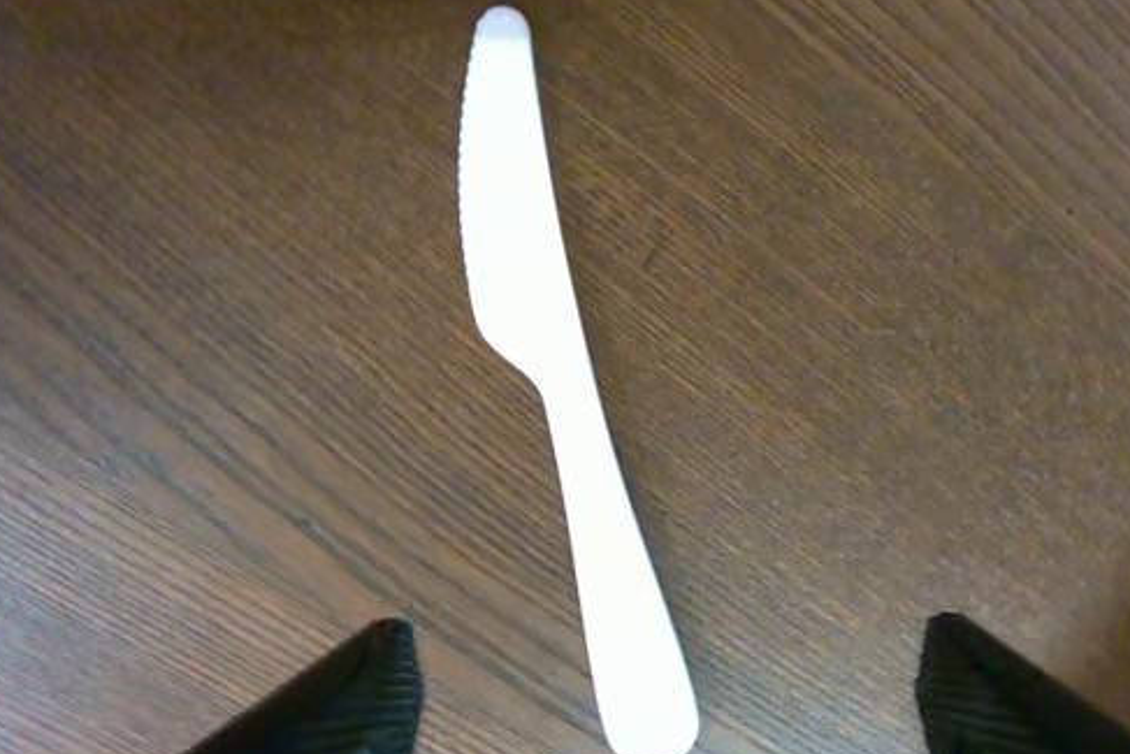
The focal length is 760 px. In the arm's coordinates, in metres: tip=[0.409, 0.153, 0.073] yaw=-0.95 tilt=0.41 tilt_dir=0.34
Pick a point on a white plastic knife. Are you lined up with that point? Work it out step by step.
White plastic knife: at (560, 365)
Spot straight below the gripper: (630, 512)
Offset right in the image ≈ -0.016 m
Offset up in the image ≈ 0.035 m
Image right, in the arm's axes = (cos(yaw), sin(yaw)) = (cos(-0.95), sin(-0.95)) = (0.582, -0.813)
Image up, in the arm's axes = (-sin(yaw), cos(yaw)) = (0.813, 0.582)
Move = offset right * image right + offset up * image up = -0.016 * (0.582, -0.813) + 0.035 * (0.813, 0.582) = (0.019, 0.033) m
Target = tip + move = (0.409, 0.153) + (0.019, 0.033) = (0.428, 0.186) m
Distance to move = sqrt(0.019^2 + 0.033^2) = 0.038 m
Lined up (within 0.02 m)? 0.038 >= 0.02, so no
